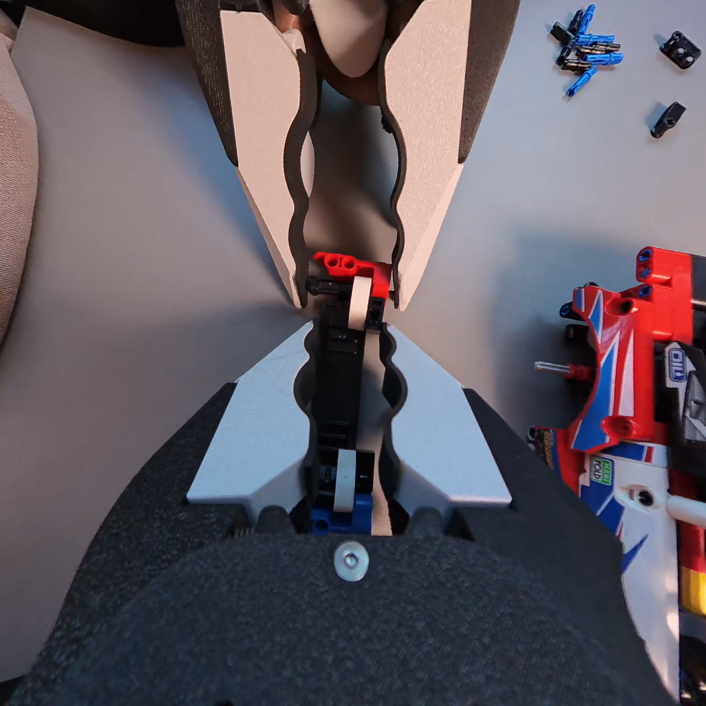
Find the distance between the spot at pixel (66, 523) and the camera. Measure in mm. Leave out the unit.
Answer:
134
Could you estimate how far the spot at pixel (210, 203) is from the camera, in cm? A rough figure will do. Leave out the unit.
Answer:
16
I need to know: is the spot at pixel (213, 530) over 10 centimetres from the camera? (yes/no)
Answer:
No
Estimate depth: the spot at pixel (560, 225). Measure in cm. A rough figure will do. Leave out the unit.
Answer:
17
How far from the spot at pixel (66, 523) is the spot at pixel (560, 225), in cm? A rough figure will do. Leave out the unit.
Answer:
30
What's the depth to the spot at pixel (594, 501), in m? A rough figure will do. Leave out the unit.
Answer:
0.12
